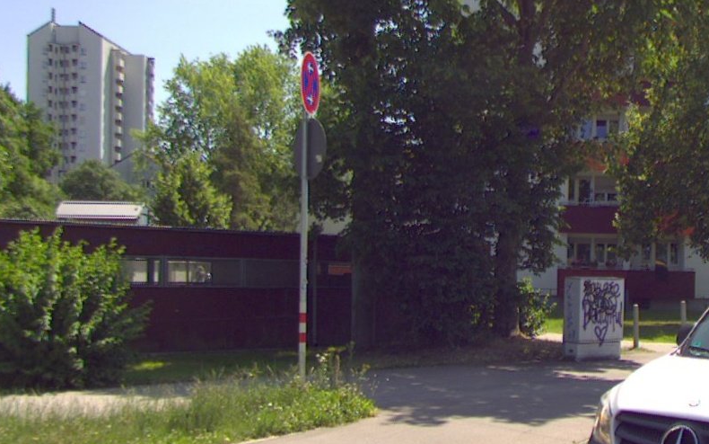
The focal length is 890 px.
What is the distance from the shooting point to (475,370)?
12.7m

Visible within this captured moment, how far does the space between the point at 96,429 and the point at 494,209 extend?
8.89m

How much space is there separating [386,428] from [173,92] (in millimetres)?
62150

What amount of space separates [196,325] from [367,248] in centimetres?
394

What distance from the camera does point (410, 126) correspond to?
610 inches

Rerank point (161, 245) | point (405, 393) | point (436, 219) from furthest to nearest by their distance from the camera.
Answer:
point (161, 245)
point (436, 219)
point (405, 393)

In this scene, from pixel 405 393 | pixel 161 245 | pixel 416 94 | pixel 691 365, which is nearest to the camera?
pixel 691 365

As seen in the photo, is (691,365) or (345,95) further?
(345,95)

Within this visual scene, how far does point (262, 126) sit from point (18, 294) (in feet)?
184

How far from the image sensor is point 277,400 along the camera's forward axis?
28.2 ft

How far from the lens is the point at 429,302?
598 inches

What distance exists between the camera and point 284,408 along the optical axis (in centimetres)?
843

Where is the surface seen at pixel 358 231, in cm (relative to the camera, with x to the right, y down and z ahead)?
(9, 15, 1458)

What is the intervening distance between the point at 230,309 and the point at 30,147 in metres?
64.2

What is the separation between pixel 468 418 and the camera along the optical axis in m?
8.54

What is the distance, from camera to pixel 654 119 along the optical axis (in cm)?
2879

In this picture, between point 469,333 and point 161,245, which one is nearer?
point 469,333

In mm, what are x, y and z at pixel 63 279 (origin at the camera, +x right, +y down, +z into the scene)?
(-3454, 685, 11267)

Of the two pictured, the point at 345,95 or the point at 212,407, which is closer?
the point at 212,407

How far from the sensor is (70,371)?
10.9 metres

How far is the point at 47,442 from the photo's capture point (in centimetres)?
690

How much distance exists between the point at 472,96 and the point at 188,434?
8.40 m

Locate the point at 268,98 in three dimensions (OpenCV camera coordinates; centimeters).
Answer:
(-596, -850, 6639)
